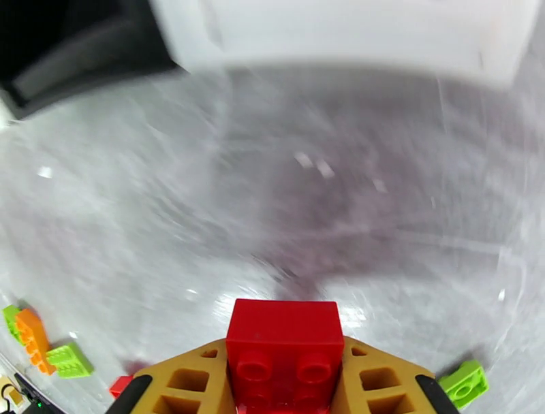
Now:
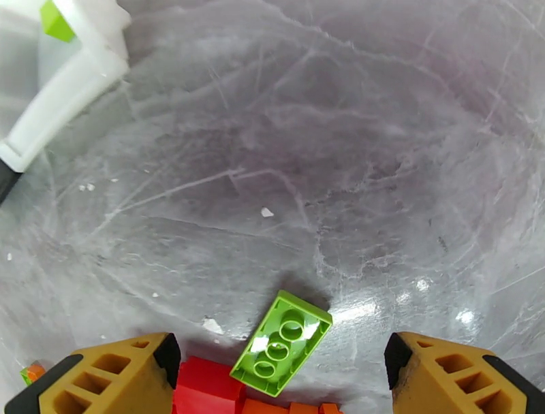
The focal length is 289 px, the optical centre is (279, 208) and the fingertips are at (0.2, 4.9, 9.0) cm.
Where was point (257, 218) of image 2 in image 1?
[494, 298]
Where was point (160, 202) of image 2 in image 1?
[431, 249]
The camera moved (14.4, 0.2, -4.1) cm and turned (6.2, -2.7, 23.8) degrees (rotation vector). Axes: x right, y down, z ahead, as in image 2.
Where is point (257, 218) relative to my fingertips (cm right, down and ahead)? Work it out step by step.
Match in image 1: (494, 298)
Lens distortion: too large to triangulate
Depth by eye ≈ 14.5 cm
Right of the camera = (x − centre x) × depth ÷ focal length = (257 − 279) × 14.5 ÷ 289 = -1.1 cm
Down from the camera = (y − centre y) × depth ÷ focal length = (218 − 208) × 14.5 ÷ 289 = 0.5 cm
Offset = (right, down, depth) − fingertips = (-1.1, 0.5, 14.5) − (0.2, 4.9, 9.0) = (-1.3, -4.4, 5.5) cm
Between the fingers? no
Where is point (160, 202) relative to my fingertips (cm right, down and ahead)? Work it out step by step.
Match in image 1: (431, 249)
Lens distortion: too large to triangulate
Depth by eye ≈ 15.2 cm
Right of the camera ≈ -6.7 cm
Down from the camera ≈ -0.3 cm
Offset = (right, down, depth) − fingertips = (-6.7, -0.3, 15.2) − (0.2, 4.9, 9.0) = (-6.9, -5.2, 6.2) cm
Between the fingers? no
